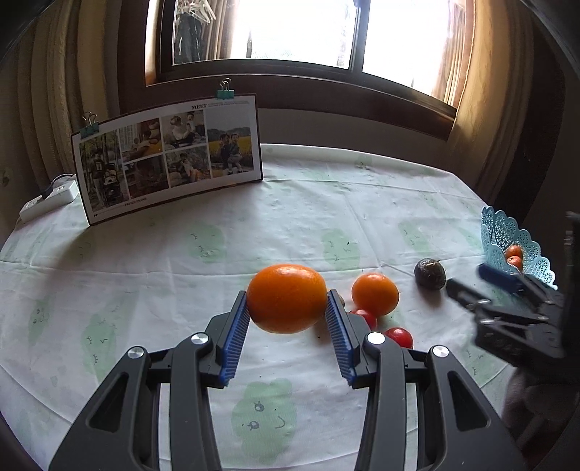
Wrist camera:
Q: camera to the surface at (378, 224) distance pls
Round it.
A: approx. 0.29 metres
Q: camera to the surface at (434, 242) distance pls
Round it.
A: approx. 0.28 metres
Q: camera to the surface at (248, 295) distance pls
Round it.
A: approx. 0.11 metres
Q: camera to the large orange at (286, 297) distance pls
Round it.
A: approx. 0.10 metres
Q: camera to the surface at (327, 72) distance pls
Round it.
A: approx. 0.63 metres
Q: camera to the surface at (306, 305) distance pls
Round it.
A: approx. 0.10 metres
